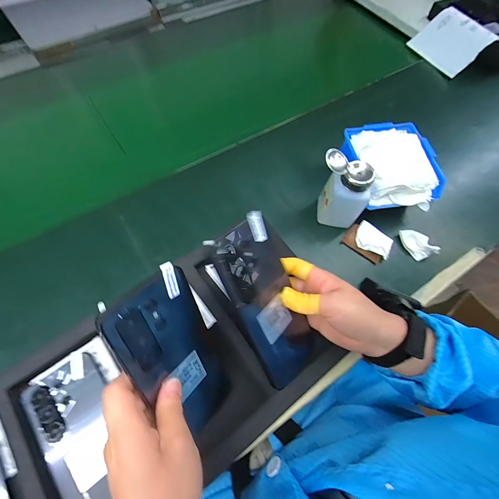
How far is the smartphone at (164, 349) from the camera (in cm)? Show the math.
Opposite edges: (130, 293), (207, 423)
Real size across the line of sight ≈ 13.7 cm
Apparent size = √((207 - 130)² + (423 - 293)²) = 151 px
Focal length ≈ 270 px
Distance from the camera = focal length · real size / apparent size = 270 · 13.7 / 151 = 24.5 cm
